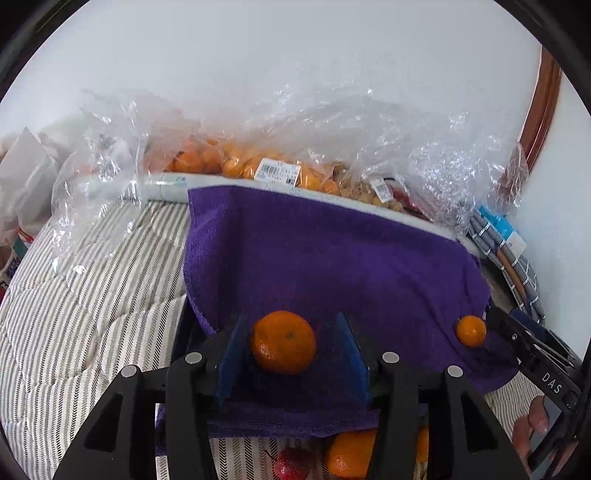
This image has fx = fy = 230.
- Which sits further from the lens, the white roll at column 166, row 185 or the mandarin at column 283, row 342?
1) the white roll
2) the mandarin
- 1)
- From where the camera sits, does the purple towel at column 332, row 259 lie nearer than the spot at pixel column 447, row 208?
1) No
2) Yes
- 2)
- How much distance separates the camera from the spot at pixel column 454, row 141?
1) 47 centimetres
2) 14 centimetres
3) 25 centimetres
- 3)
